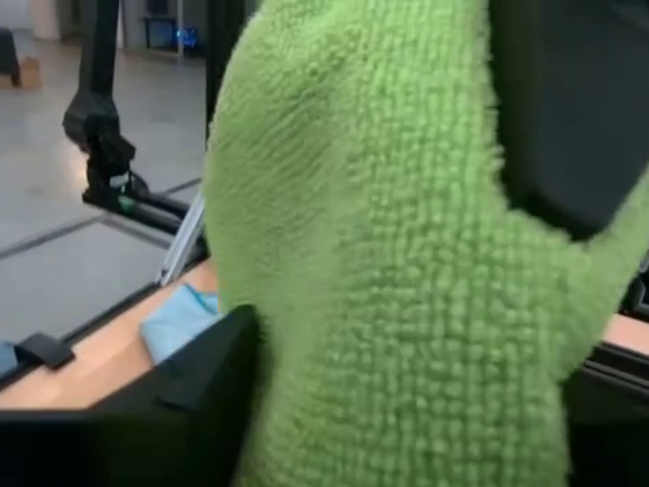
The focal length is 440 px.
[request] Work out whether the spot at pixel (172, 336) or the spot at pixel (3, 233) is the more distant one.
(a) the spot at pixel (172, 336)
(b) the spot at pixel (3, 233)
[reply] (b)
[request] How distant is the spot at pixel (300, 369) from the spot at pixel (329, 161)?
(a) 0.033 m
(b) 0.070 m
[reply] (a)
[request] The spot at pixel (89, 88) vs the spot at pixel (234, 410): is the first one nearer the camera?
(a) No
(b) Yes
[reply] (a)
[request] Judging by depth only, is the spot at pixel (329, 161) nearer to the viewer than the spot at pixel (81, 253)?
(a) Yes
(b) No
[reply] (a)
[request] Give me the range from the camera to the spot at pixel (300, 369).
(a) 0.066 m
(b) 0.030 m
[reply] (a)
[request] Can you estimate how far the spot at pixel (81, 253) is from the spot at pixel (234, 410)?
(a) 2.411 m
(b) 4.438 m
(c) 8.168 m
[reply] (a)
